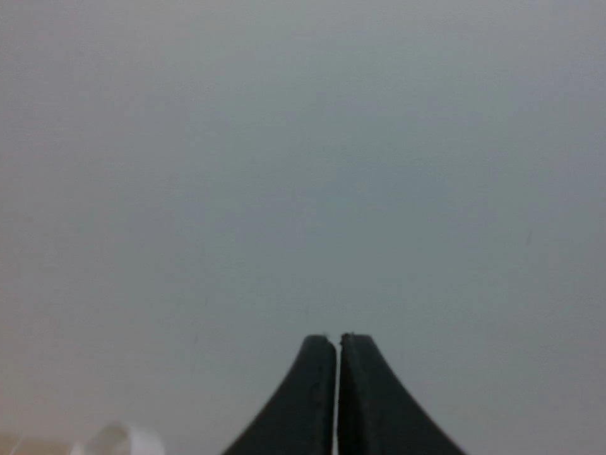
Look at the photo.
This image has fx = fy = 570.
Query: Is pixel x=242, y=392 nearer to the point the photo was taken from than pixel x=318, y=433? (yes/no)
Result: No.
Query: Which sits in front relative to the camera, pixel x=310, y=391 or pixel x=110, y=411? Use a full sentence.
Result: In the comparison between pixel x=310, y=391 and pixel x=110, y=411, the closer to the camera is pixel x=310, y=391.
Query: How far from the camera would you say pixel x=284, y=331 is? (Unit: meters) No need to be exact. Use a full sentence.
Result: The scene depth at pixel x=284, y=331 is 0.39 meters.
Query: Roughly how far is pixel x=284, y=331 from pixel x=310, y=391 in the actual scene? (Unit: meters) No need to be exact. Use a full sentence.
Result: Pixel x=284, y=331 and pixel x=310, y=391 sit about 0.31 meters from each other.
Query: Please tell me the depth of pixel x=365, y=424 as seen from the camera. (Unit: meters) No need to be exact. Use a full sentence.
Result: Pixel x=365, y=424 sits 0.08 meters from the camera.
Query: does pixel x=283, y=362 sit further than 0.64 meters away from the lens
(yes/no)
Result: No.
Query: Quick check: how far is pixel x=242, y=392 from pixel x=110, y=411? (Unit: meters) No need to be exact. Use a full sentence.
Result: The estimated distance from pixel x=110, y=411 to pixel x=242, y=392 is 0.10 meters.
